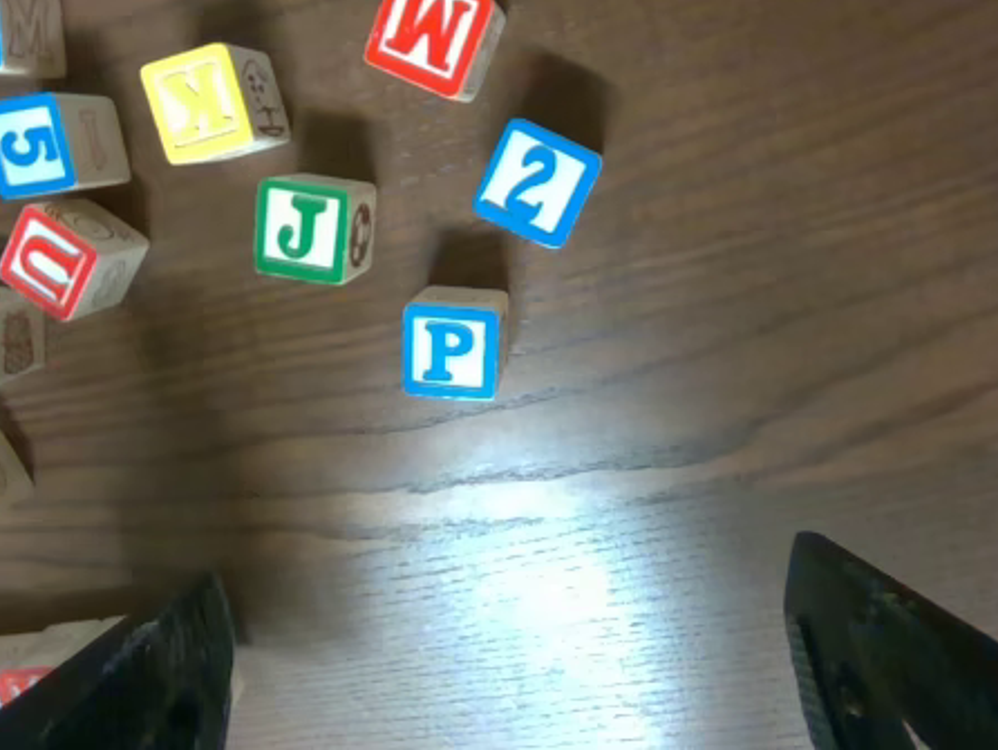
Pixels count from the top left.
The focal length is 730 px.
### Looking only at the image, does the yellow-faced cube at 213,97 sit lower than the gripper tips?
no

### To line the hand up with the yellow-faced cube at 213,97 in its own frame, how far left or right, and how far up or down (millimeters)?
left: 82mm, up: 48mm

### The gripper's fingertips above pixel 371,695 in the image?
yes

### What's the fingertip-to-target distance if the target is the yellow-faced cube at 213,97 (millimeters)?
184mm

